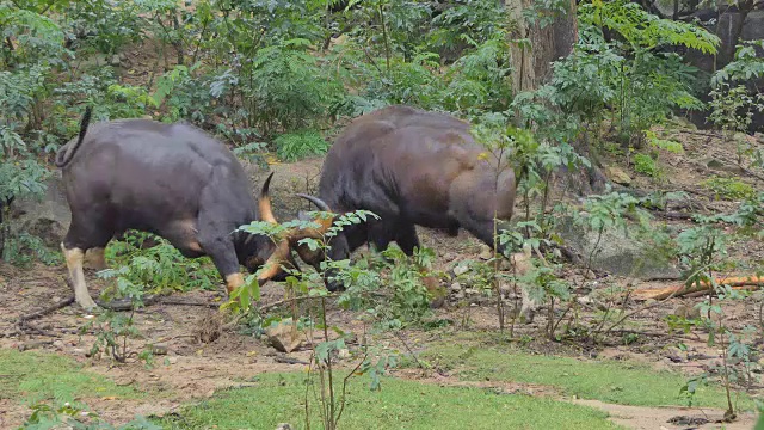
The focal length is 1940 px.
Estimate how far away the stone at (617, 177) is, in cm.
2328.1
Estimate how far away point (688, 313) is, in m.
14.609
